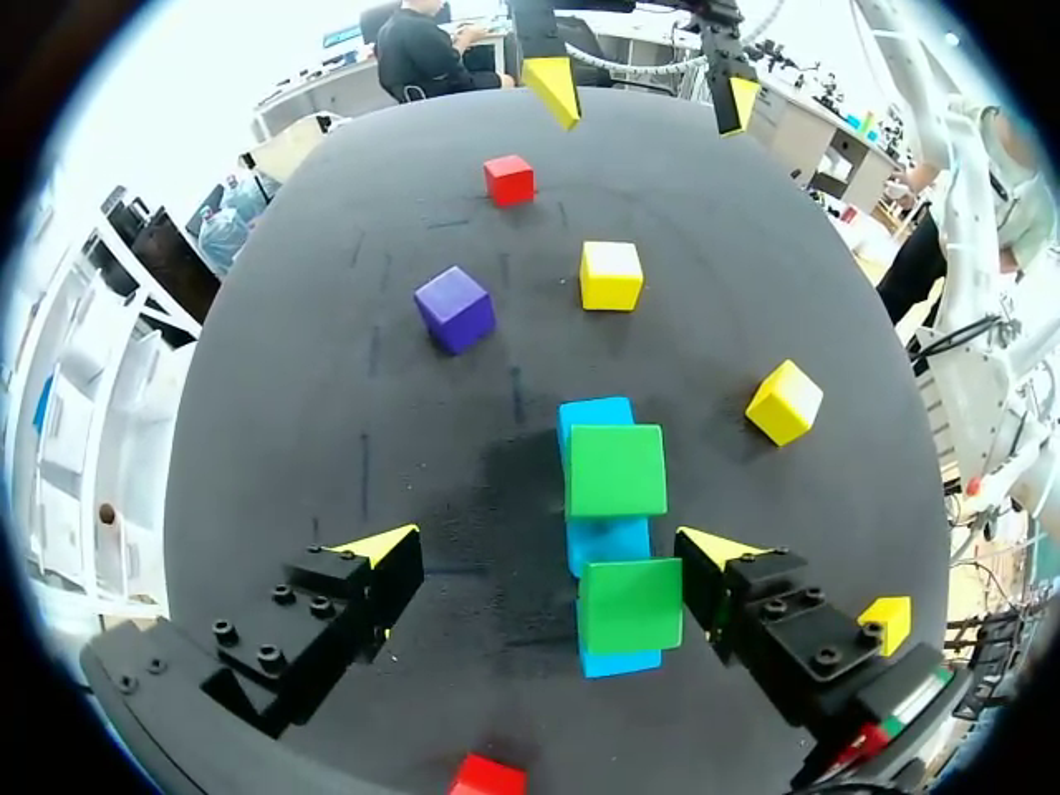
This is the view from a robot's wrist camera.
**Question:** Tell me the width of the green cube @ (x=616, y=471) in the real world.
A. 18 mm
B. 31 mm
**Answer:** B

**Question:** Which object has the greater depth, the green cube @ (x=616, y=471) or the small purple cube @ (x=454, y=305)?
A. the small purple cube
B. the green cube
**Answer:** A

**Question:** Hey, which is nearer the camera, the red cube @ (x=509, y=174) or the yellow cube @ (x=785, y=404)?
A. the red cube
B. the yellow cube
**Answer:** B

